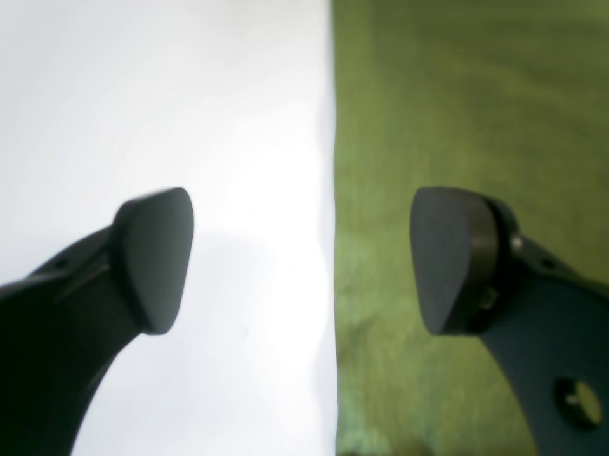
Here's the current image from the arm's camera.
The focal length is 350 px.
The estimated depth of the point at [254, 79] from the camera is 217 mm.
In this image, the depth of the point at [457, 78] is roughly 203 mm.
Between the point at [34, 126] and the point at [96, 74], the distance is 53 mm.
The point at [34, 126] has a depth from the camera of 228 mm.
